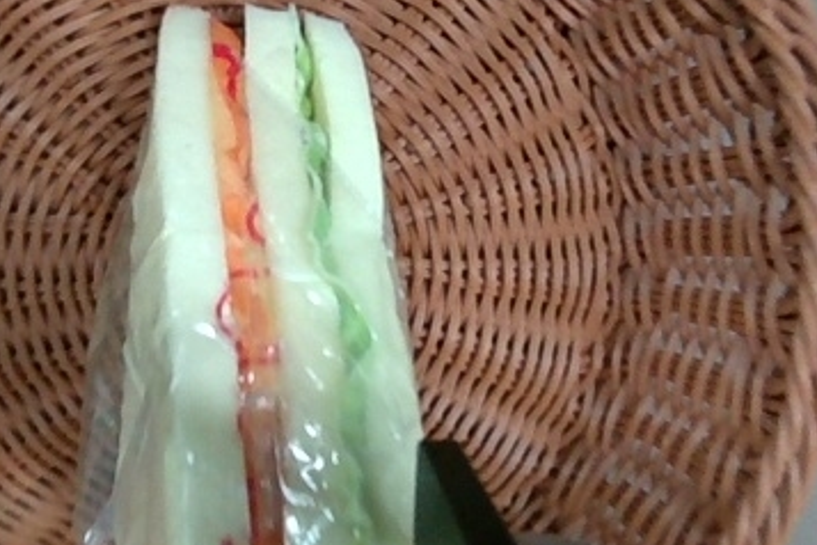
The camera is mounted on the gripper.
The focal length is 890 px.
Given the wrist camera frame, should the end effector be moved up or down to point directly at the sandwich?
Answer: up
